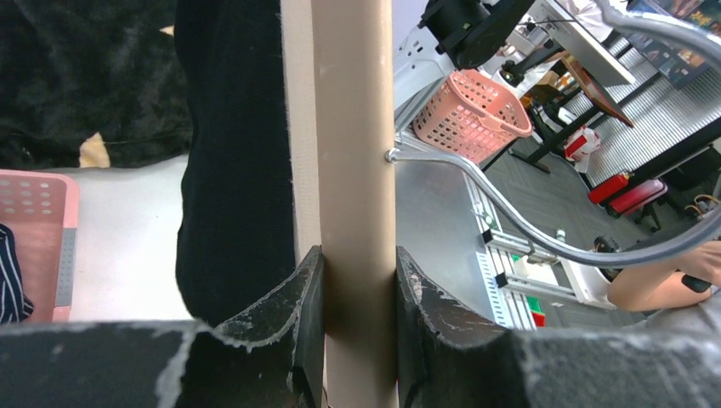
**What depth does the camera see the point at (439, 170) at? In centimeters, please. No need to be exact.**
Around 95 centimeters.

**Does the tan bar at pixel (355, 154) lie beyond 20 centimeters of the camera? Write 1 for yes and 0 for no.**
0

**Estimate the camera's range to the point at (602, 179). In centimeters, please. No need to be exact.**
Around 411 centimeters.

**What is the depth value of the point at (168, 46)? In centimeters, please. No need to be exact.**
Around 44 centimeters.

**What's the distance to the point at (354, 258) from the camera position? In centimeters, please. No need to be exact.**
Around 12 centimeters.

